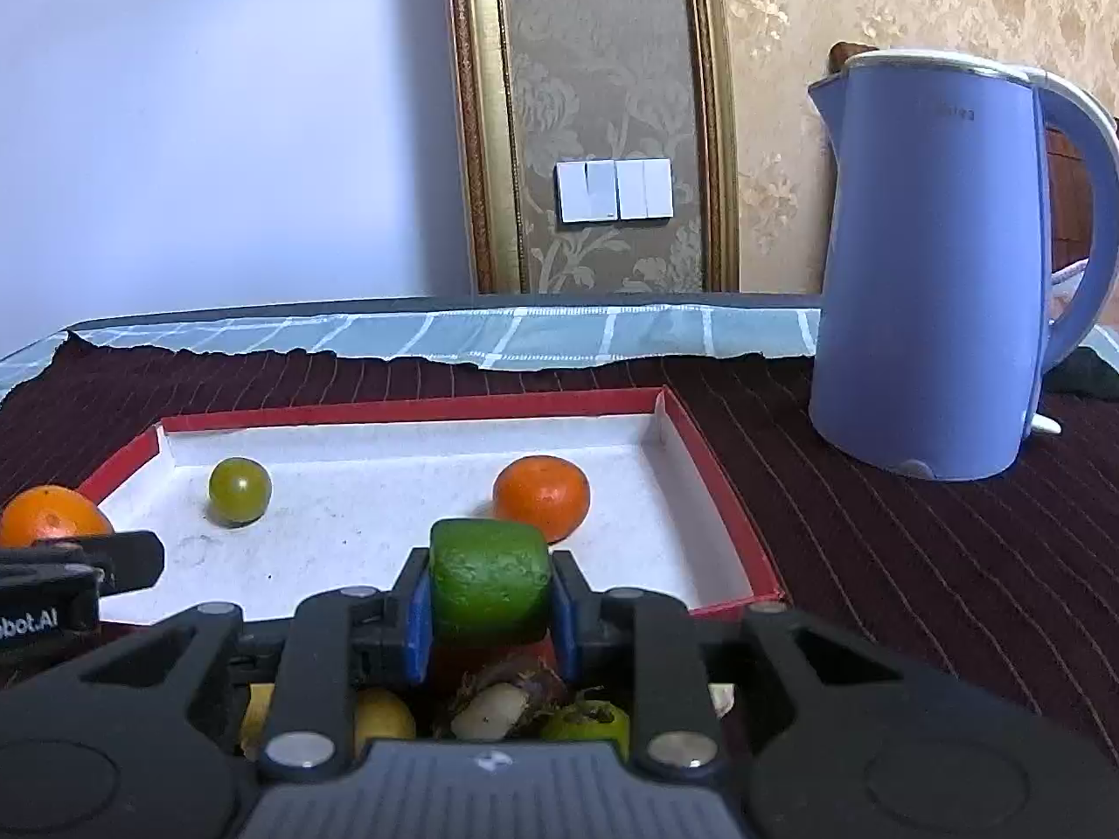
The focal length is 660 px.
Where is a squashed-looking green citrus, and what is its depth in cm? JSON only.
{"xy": [489, 578], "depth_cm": 12.5}
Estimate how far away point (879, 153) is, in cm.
27.7
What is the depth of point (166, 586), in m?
0.27
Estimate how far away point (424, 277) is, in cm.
102.7
